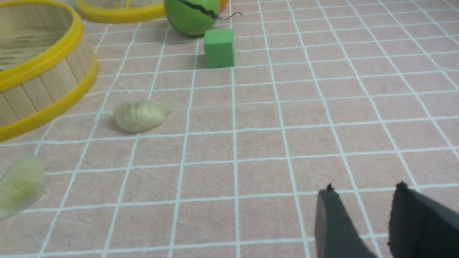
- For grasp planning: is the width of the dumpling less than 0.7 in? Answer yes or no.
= no
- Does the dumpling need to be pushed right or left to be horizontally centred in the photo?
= right
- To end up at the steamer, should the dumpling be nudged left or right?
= left
